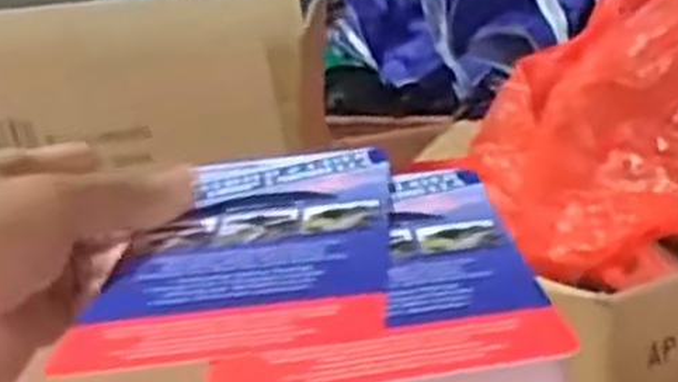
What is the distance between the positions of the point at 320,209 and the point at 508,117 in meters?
0.443

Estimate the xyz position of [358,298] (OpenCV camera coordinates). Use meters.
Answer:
(0.006, 0.031, 0.301)

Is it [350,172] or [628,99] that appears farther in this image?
[628,99]

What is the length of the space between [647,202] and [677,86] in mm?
98

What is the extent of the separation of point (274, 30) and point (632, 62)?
0.247 m

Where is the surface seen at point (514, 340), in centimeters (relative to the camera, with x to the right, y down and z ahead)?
(4.4, 3.8, 25.8)

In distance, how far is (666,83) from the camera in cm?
70.6

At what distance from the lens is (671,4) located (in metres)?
0.708

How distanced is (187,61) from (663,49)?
1.047ft

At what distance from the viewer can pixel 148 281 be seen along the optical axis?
0.334 meters

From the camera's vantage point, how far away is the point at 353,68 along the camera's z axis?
1.157 m

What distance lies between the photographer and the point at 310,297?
30.8 centimetres

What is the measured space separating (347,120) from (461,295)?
78.5 cm

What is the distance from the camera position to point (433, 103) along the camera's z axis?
1.098 m

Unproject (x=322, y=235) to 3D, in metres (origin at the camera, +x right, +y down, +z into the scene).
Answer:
(-0.005, 0.015, 0.353)

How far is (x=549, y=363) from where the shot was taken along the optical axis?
0.836 ft

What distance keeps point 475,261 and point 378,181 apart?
0.082 meters

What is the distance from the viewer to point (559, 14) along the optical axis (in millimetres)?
1052

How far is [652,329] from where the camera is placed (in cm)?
62.7
